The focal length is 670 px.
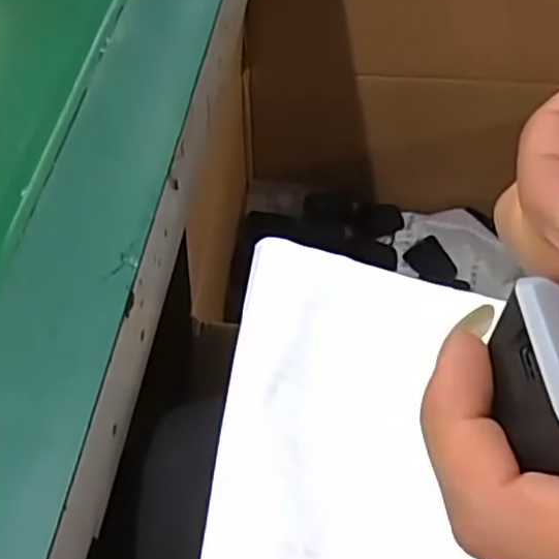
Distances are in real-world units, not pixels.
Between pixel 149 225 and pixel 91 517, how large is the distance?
0.369ft

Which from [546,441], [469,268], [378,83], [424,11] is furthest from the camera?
[469,268]

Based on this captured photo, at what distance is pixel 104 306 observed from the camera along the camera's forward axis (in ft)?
0.816

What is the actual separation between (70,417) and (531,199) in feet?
0.531

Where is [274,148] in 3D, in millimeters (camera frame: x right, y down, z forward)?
(-8, -182, 917)

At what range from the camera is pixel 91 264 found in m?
0.260

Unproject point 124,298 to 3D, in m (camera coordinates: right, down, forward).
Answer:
(-0.059, 0.007, 0.251)

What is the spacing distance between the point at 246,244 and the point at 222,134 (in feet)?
0.766

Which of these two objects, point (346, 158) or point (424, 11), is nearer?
point (424, 11)

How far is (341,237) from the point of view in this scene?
93.1 centimetres

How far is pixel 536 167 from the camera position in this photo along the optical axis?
0.152 meters

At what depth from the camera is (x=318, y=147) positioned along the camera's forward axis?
0.928 meters

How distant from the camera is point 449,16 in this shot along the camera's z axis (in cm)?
70.8

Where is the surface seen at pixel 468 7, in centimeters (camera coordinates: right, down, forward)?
(19.4, -28.1, 69.7)

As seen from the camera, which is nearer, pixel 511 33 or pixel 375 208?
pixel 511 33

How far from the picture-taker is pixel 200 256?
0.777 metres

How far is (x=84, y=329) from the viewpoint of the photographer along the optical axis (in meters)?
0.244

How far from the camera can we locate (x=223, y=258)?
2.633 feet

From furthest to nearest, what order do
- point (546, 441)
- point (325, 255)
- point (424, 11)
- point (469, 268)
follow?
point (469, 268) > point (424, 11) > point (325, 255) > point (546, 441)

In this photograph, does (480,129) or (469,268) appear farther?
(469,268)

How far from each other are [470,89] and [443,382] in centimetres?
71.8

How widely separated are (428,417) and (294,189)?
2.774 feet

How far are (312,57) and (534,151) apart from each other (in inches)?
27.24
